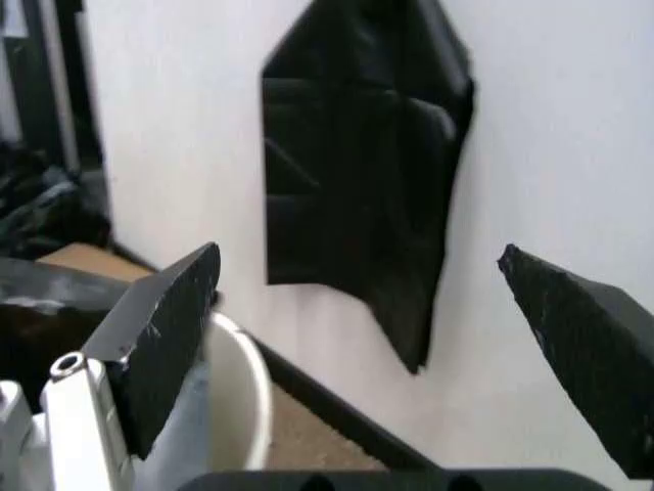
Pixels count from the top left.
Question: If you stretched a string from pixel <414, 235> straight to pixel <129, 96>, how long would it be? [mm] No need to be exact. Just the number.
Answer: 760

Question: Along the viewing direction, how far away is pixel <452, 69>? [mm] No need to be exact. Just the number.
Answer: 314

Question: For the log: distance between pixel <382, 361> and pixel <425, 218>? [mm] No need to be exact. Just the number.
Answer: 235

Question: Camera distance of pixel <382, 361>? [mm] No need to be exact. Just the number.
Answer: 533

